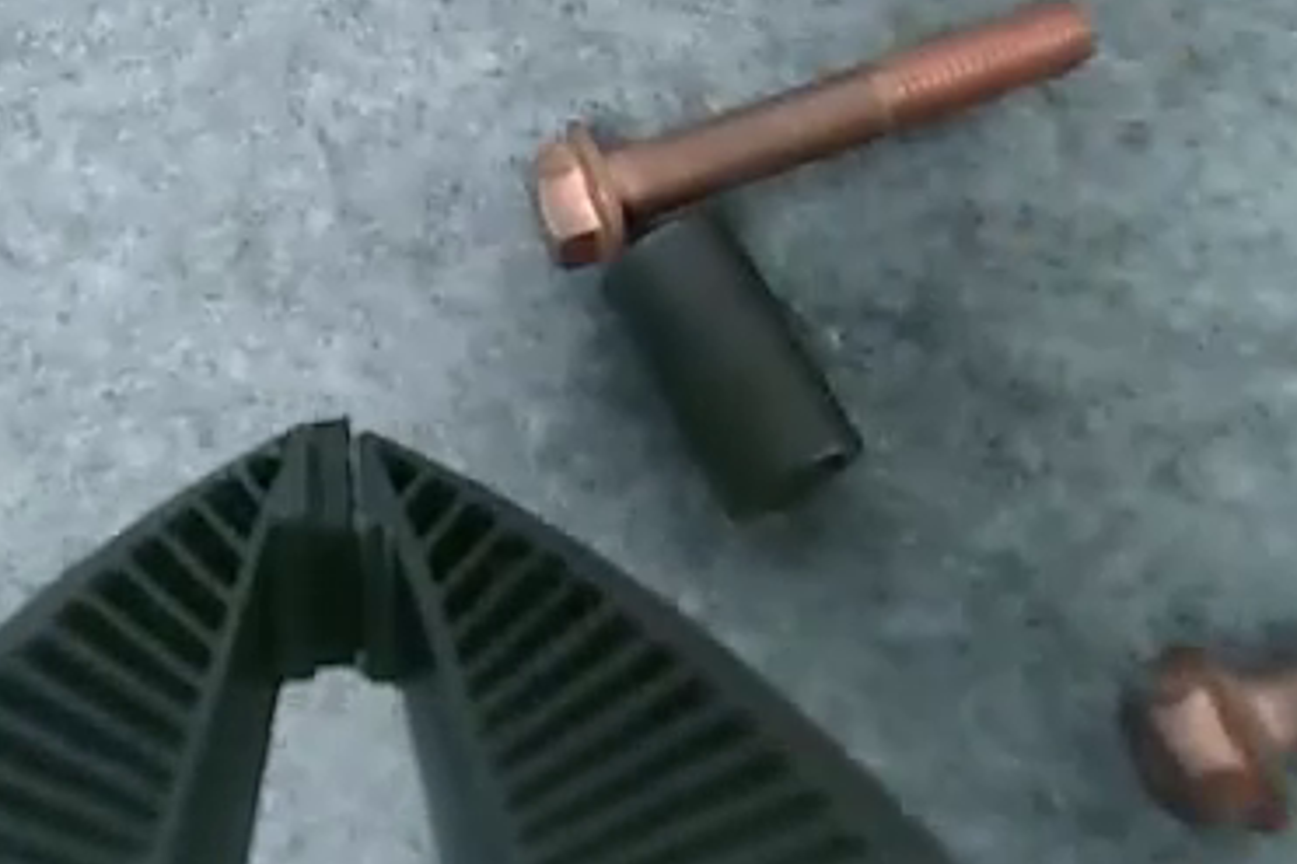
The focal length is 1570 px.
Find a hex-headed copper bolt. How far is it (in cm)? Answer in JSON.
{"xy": [599, 197], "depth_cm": 19.6}
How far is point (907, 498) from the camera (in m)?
0.195
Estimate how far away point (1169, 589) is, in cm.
18.6
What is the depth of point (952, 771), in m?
0.184
